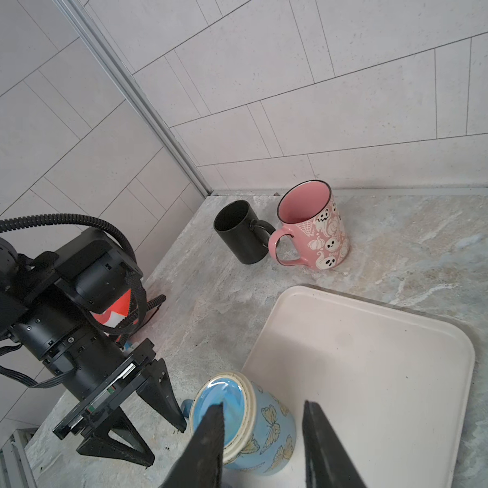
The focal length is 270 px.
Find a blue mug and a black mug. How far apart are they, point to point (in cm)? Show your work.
Blue mug: pixel (258, 419), depth ≈ 27.9 cm
Black mug: pixel (245, 232), depth ≈ 51.7 cm
Difference across the image ≈ 20.0 cm
Depth difference = 51.7 − 27.9 = 23.8 cm
Straight-line distance = √(difference across the image² + depth difference²) = √(20.0² + 23.8²) = 31.1 cm
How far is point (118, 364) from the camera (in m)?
0.309
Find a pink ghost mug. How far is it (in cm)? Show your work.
Position in the image: (321, 234)
Opposite edges: (289, 190), (316, 269)
Apparent span = √((316 − 289)² + (269 − 190)²) = 83 px
True span ≈ 13.2 cm
Distance = focal length × true span / apparent span = 270 × 13.2 / 83 = 42.9 cm
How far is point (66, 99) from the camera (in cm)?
61.7
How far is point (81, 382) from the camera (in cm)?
29.0
